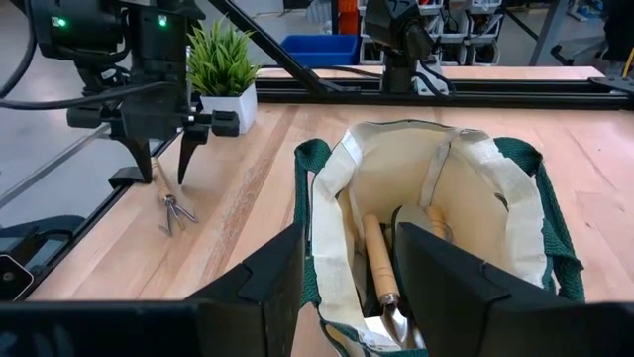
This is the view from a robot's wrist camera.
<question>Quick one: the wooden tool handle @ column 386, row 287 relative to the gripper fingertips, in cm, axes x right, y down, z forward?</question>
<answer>(4.3, 6.3, 13.9)</answer>
